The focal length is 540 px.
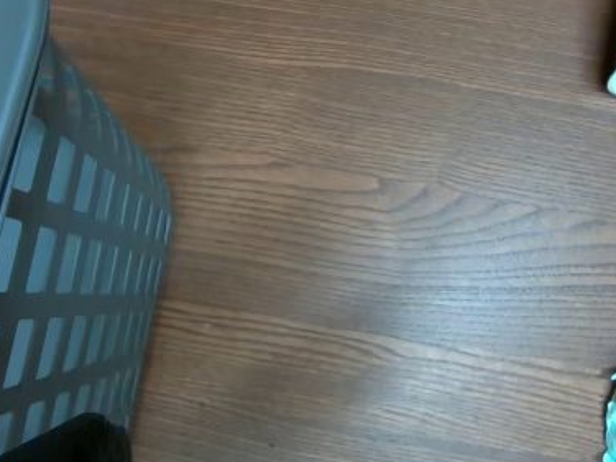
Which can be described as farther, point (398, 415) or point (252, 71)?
point (252, 71)

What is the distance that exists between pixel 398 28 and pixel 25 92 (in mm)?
351

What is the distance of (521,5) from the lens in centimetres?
43.7

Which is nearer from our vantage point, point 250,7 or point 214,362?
point 214,362

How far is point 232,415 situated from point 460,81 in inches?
12.63

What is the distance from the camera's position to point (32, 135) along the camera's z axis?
0.645 ft

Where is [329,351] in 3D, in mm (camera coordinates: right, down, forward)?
(17, 93, 410)

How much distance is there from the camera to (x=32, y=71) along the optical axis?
15.4 cm

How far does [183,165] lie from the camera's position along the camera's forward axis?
17.39 inches

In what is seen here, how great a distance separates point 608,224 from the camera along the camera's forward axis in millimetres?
404

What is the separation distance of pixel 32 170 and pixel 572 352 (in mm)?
377

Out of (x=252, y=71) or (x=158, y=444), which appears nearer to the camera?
(x=158, y=444)

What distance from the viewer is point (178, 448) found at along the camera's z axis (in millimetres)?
410

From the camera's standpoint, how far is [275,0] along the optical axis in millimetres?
457

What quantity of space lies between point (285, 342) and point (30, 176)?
0.824ft

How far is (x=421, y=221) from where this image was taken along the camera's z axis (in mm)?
418

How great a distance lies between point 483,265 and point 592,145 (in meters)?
0.135

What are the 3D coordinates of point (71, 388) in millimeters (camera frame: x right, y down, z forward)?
(-110, 75, 262)

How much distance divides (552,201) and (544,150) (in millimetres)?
43

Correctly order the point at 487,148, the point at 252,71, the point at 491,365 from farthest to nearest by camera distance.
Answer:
the point at 252,71, the point at 487,148, the point at 491,365

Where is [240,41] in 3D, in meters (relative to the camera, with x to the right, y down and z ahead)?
(-0.053, -0.154, 0.454)

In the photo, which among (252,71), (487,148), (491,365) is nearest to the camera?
(491,365)

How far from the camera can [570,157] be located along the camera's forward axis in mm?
415
